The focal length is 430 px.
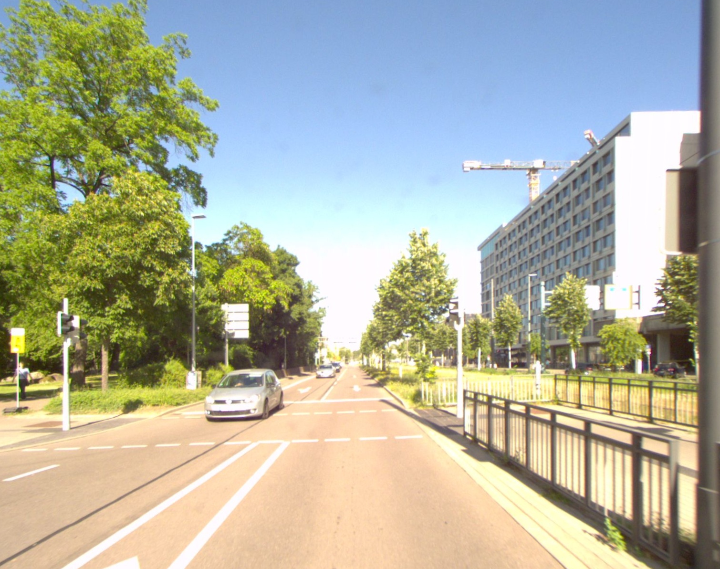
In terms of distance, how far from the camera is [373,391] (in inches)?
908

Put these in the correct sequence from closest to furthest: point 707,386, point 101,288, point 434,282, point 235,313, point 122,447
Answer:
point 707,386, point 122,447, point 101,288, point 434,282, point 235,313

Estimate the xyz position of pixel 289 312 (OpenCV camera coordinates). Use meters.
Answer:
(-6.88, 2.87, 42.04)

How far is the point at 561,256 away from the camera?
75.9m

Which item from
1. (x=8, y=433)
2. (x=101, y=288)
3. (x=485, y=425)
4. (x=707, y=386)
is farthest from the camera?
(x=101, y=288)

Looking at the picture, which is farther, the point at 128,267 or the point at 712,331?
the point at 128,267

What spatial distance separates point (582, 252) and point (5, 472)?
74.8 m

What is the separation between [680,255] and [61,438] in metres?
12.5

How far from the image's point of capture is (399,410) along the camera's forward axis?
14308 mm

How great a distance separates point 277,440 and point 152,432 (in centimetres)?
420

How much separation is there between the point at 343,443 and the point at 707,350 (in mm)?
7069

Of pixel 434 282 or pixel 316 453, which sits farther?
pixel 434 282

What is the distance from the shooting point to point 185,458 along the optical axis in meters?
7.55

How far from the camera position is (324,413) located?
13944 mm

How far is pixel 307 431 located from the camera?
10219 millimetres

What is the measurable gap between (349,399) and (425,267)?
662 centimetres

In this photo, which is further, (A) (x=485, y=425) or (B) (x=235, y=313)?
(B) (x=235, y=313)

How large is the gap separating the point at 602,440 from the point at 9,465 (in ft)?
37.4

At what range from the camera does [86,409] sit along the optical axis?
14662mm

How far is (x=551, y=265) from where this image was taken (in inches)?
3155

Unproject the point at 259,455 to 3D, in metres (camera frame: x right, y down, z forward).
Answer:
(-1.88, 3.17, 7.63)

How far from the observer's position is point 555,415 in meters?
12.0

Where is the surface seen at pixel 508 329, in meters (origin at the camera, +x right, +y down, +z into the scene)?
(13.96, 4.38, 41.18)
